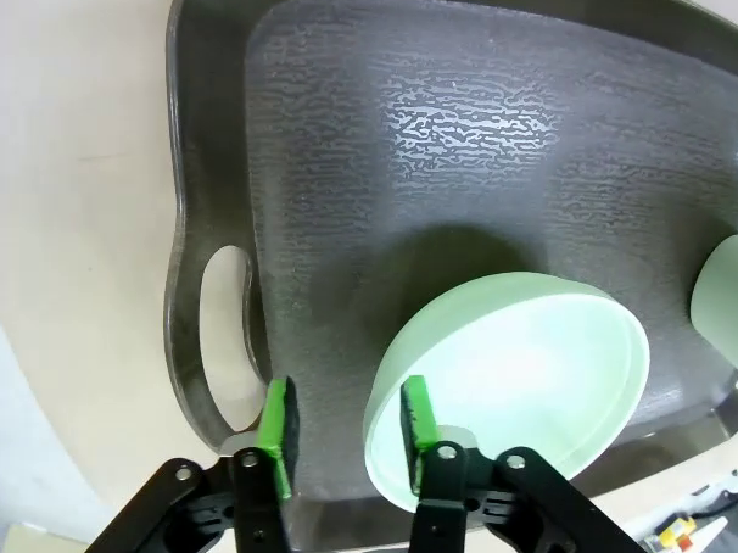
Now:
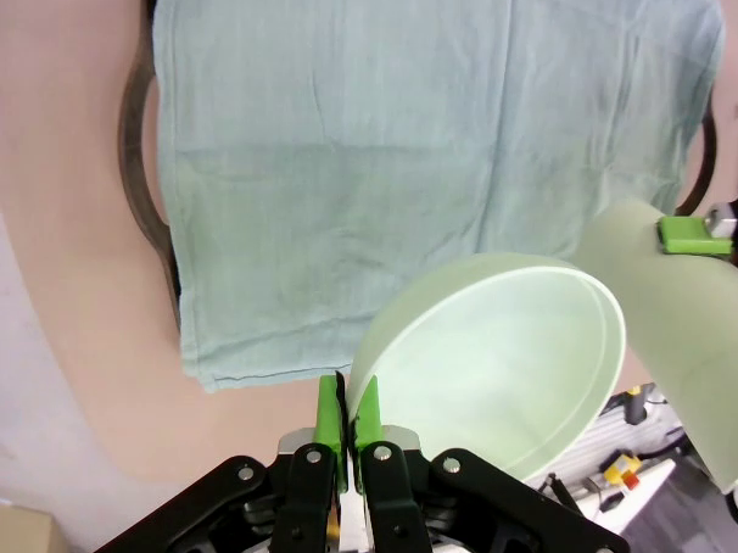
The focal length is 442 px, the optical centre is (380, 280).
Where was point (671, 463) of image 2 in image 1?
[724, 521]
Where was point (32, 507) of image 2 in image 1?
[68, 535]
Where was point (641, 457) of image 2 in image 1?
[695, 517]
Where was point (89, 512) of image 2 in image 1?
hidden
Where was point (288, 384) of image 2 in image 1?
hidden
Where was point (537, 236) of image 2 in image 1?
[656, 387]
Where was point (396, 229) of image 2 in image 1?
hidden
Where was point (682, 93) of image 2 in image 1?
out of view
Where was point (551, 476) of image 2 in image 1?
hidden
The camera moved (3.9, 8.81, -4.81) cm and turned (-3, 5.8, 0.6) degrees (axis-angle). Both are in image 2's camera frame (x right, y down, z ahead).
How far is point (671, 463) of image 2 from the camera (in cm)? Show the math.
In image 1: (724, 521)
Lens distortion: too large to triangulate
Depth ≈ 97.3 cm
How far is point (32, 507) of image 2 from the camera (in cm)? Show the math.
In image 1: (68, 535)
Lens distortion: too large to triangulate
Depth ≈ 151.9 cm
